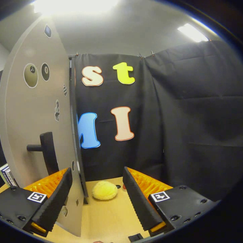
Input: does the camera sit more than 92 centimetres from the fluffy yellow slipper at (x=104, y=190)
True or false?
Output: False
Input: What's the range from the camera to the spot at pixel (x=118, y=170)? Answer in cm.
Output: 81.1 centimetres
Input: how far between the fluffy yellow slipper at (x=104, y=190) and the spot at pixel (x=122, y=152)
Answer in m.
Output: 0.371 metres
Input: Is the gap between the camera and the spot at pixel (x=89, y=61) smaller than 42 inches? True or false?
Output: True
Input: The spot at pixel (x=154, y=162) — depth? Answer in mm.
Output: 855 millimetres
